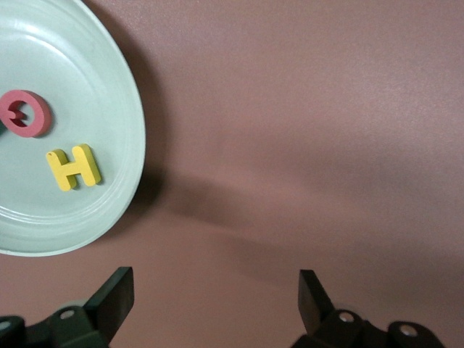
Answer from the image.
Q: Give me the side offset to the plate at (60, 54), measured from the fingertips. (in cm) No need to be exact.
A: left: 11 cm
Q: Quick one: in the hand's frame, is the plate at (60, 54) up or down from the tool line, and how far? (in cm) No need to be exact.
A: up: 14 cm
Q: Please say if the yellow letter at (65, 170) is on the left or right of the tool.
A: left
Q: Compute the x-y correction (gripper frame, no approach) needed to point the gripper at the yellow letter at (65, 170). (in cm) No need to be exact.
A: left: 11 cm, then up: 6 cm
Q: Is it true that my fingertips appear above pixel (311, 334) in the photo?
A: yes
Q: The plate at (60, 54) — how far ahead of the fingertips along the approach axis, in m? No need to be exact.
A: 0.04 m
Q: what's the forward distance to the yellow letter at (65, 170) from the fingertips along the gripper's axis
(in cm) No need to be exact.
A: 5 cm
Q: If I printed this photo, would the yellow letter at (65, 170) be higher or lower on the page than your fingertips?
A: higher
